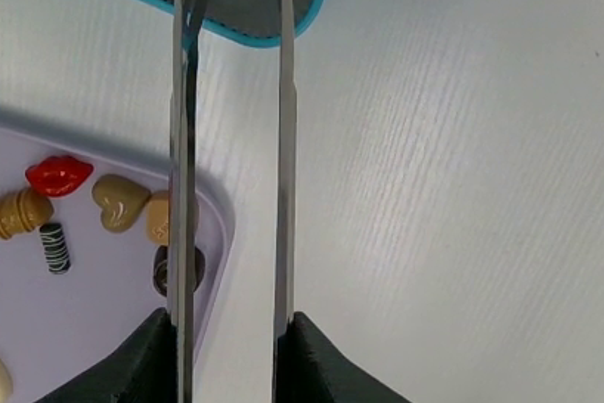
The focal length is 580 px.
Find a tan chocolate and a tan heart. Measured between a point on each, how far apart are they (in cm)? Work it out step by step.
Tan chocolate: pixel (19, 211), depth ≈ 28.5 cm
Tan heart: pixel (121, 197), depth ≈ 28.4 cm
Difference across the image ≈ 5.1 cm
Depth difference = 28.5 - 28.4 = 0.1 cm
Straight-line distance = sqrt(difference across the image^2 + depth difference^2) = sqrt(5.1^2 + 0.1^2) = 5.1 cm
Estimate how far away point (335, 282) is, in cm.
30.8
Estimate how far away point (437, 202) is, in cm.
28.7
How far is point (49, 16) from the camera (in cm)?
26.0
